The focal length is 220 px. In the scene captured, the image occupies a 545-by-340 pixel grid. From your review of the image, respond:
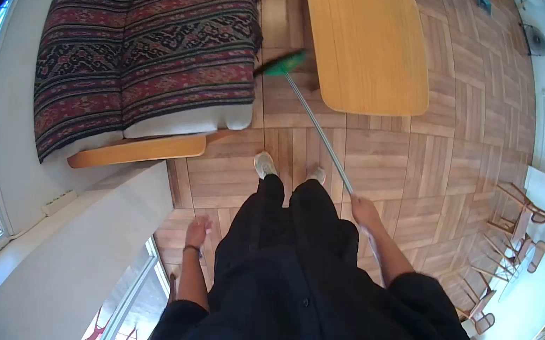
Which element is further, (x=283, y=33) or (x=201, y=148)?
(x=283, y=33)

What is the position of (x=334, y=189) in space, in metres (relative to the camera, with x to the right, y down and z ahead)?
(0.384, 0.116, 1.299)

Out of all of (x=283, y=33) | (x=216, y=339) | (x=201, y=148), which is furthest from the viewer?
(x=283, y=33)

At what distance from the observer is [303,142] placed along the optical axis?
1308mm

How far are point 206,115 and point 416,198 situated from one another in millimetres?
1592

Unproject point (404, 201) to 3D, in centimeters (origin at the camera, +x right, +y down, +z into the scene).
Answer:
(102.1, 22.5, 144.6)

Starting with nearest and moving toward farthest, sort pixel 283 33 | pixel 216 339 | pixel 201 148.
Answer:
pixel 216 339 < pixel 201 148 < pixel 283 33

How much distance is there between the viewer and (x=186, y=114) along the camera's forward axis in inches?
33.12

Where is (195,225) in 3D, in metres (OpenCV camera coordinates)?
(-0.219, 0.156, 0.578)

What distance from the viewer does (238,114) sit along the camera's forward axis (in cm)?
86.6

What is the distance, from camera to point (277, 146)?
1299mm

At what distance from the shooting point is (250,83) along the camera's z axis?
0.832 m

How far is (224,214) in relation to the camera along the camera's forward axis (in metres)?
1.403

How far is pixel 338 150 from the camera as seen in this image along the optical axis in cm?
132.5

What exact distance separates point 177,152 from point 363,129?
1.096 meters

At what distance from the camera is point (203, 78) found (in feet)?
2.603

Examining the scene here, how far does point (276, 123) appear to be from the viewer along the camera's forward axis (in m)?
1.276

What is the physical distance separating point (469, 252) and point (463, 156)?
1.385m

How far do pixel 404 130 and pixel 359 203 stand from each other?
1.086 metres

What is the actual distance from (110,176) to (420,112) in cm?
146.8

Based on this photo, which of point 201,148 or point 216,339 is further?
point 201,148

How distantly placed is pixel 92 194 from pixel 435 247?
8.745 feet

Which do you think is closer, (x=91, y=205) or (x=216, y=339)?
(x=216, y=339)
